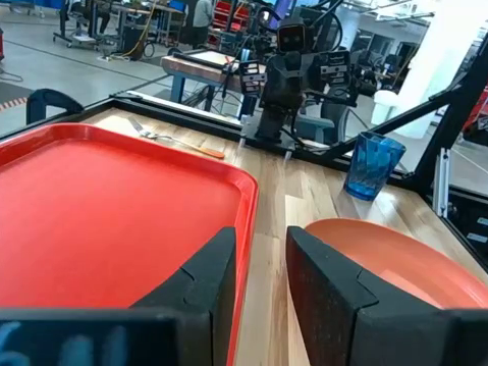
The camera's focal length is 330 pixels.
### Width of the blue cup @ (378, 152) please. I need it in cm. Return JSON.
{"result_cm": 7.3}

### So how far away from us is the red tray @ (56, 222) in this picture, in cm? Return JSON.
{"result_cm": 35.7}

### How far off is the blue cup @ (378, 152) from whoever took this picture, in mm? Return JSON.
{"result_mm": 598}

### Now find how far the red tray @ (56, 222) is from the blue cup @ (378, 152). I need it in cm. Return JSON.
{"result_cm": 52.5}

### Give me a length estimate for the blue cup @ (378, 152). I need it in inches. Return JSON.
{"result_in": 5.1}

